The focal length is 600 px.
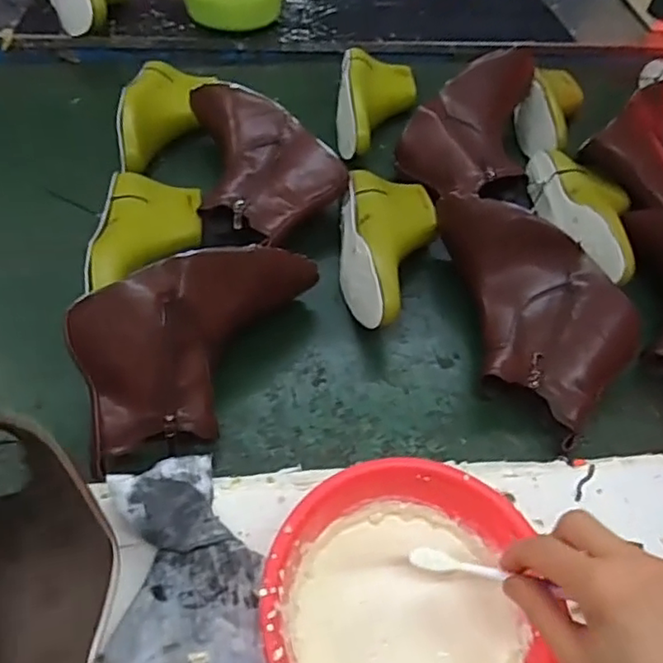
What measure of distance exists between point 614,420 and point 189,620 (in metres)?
0.432

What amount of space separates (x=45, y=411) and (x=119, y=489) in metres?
0.171

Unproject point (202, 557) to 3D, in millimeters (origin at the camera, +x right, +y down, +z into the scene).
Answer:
(-94, 164, 437)

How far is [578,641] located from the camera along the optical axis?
0.323m

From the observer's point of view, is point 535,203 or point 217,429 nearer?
point 217,429

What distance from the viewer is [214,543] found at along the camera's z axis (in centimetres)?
43.2

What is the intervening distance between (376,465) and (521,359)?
0.214 meters

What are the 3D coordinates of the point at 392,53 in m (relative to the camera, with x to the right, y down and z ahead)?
(0.099, -0.454, 0.981)

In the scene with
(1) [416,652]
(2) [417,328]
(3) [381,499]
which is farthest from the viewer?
(2) [417,328]

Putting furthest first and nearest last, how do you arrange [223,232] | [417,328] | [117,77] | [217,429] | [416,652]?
[117,77] > [223,232] > [417,328] > [217,429] > [416,652]

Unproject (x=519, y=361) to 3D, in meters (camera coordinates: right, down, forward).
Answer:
(0.181, 0.029, 0.578)

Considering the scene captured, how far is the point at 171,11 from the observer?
1.027 metres

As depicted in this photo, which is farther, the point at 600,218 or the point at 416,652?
the point at 600,218

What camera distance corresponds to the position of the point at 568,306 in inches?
23.36

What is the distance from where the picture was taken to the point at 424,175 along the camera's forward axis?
75.7 cm

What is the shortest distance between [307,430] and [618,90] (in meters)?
0.842

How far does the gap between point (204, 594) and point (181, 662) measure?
4.4 cm

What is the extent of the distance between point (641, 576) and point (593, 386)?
290 mm

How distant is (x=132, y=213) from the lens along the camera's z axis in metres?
0.661

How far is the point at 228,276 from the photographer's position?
551mm

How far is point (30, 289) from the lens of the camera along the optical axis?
0.648 meters

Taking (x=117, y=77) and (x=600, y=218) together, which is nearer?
(x=600, y=218)

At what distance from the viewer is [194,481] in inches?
19.00
